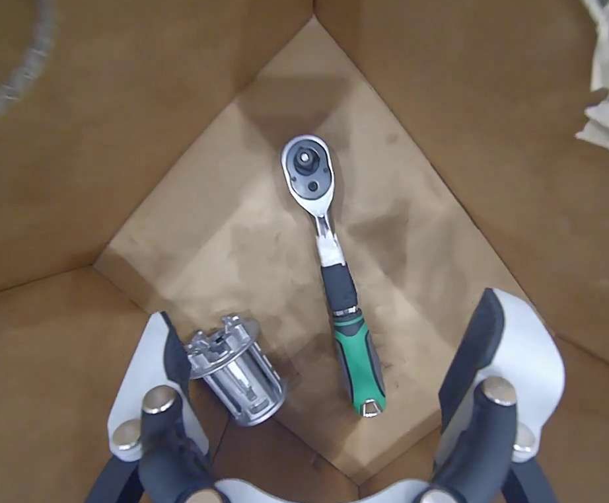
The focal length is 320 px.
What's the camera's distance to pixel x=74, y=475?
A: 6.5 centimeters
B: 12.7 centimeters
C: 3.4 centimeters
B
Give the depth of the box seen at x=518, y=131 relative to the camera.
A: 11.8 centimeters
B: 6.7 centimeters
A
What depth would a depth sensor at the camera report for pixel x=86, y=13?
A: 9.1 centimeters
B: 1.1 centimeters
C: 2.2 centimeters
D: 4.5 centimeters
A
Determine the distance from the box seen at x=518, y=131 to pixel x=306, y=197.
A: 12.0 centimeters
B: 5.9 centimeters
A
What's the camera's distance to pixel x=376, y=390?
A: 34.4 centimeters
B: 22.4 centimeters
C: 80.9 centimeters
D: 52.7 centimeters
B
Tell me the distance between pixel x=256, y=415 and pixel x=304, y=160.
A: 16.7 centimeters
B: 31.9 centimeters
A
